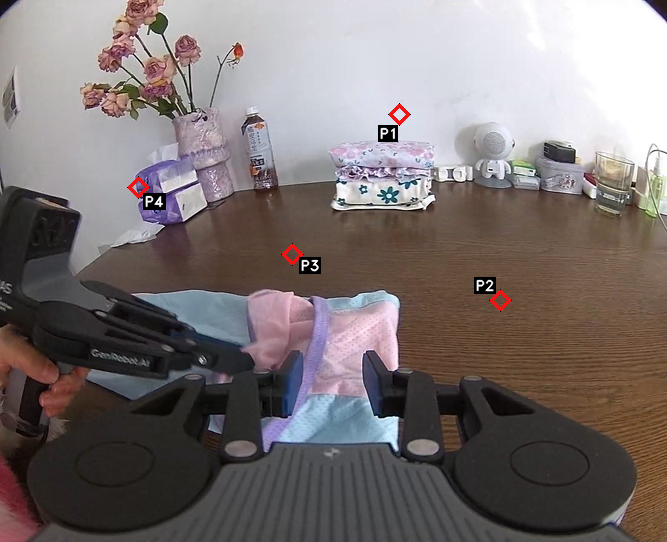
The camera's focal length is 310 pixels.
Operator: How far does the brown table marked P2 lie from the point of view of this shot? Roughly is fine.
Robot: Maybe 26 cm.
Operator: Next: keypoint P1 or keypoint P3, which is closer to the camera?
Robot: Keypoint P3, I think.
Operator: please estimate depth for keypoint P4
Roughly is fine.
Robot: 61 cm, roughly.
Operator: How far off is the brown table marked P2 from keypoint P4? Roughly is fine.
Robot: Around 75 cm.
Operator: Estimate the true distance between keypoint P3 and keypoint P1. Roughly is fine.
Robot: The distance is about 43 cm.
